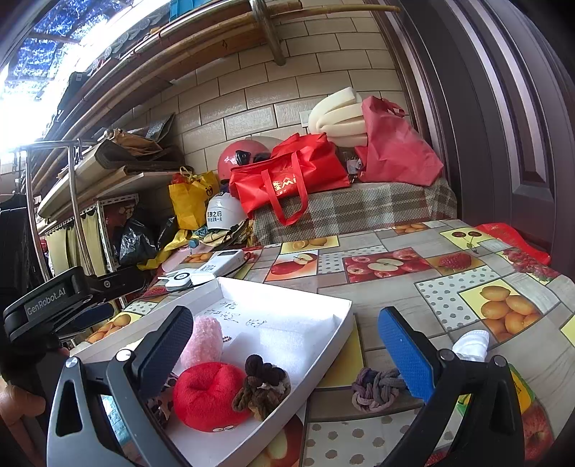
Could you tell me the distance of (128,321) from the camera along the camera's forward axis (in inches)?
12.53

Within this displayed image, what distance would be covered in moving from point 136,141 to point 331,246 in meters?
0.922

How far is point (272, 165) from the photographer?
2.361 feet

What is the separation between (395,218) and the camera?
2.123 ft

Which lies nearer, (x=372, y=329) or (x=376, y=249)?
(x=372, y=329)

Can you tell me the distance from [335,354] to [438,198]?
25.11 inches

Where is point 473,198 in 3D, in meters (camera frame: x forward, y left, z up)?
(0.558, -0.664, 0.159)

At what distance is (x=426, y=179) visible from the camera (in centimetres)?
56.4

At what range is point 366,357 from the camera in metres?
0.195

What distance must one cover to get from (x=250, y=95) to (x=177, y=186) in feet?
1.948

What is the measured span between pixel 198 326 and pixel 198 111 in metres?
1.197

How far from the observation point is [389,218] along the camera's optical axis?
65.7 cm

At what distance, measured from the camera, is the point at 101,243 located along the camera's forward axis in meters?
0.792

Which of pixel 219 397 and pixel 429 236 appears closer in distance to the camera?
pixel 219 397

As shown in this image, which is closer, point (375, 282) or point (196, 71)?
point (375, 282)

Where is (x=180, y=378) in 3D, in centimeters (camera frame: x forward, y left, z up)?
(14.1, 8.5, -11.0)

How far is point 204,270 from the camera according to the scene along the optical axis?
430mm

